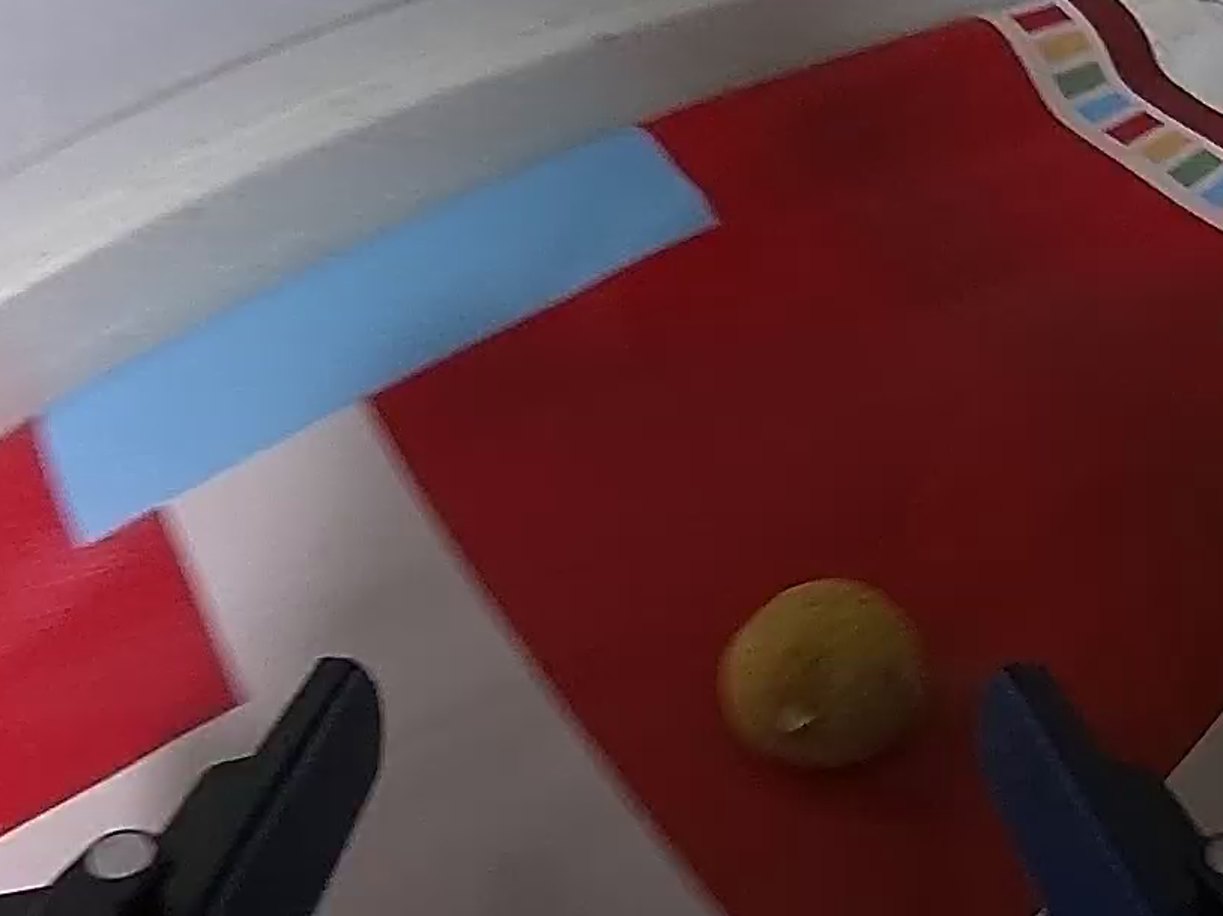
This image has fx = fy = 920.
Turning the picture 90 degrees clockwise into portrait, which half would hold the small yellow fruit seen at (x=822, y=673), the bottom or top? bottom
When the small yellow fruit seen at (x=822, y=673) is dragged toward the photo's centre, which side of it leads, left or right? left
